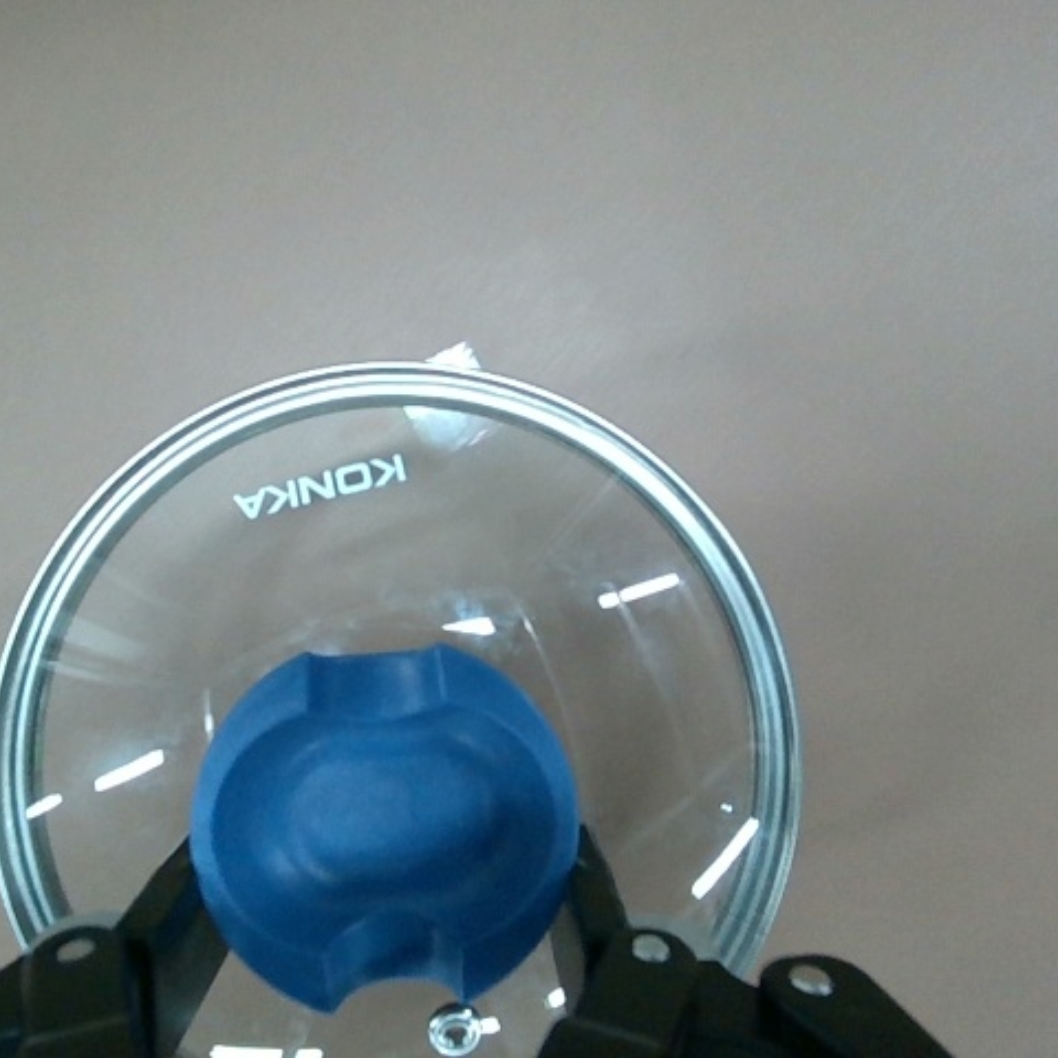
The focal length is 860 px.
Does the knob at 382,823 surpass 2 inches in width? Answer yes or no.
Yes.
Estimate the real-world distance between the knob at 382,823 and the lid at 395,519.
Approx. 6 inches.
